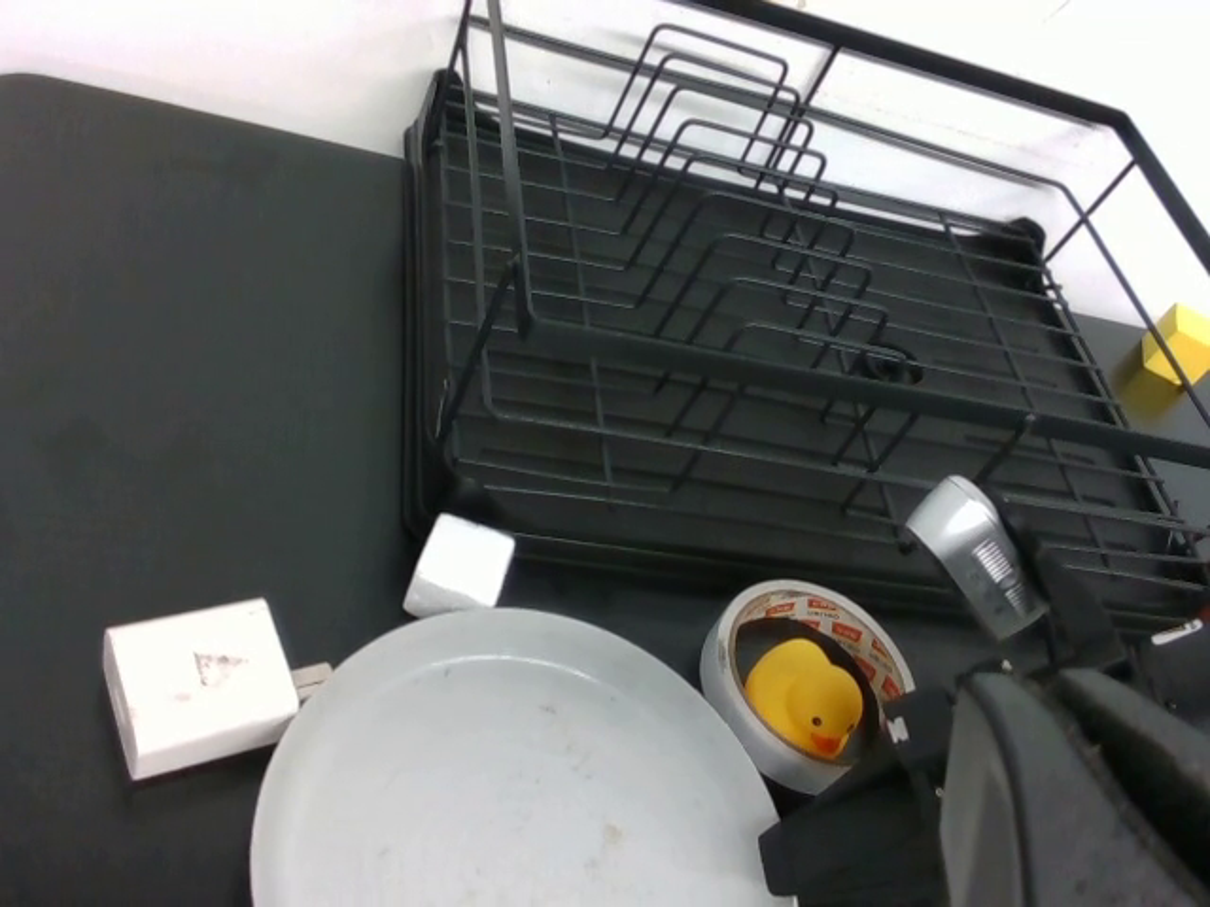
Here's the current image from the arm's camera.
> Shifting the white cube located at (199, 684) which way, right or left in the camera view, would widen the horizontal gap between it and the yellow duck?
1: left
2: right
1
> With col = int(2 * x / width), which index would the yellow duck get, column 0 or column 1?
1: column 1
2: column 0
1
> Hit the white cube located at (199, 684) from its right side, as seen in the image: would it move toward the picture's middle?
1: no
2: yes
1
